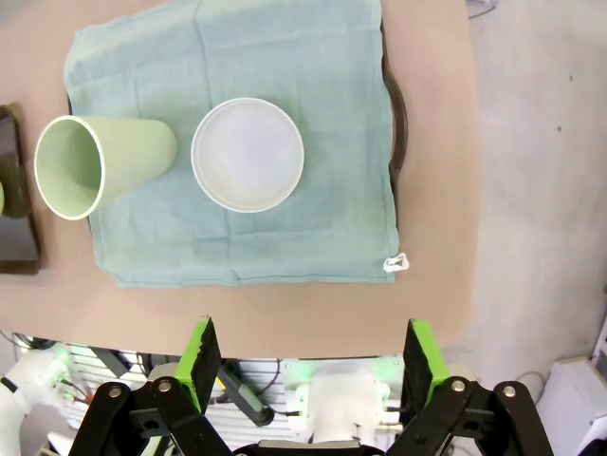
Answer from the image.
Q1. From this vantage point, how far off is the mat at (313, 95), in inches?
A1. 13.8 in.

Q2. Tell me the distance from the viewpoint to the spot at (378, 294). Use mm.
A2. I'd estimate 429 mm.

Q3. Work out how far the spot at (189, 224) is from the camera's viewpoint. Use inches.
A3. About 16.0 in.

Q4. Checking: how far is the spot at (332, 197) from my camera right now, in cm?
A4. Roughly 38.2 cm from the viewpoint.

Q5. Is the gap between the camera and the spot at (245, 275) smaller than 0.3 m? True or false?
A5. false

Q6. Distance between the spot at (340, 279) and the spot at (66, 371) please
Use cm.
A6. Looks like 82.4 cm.

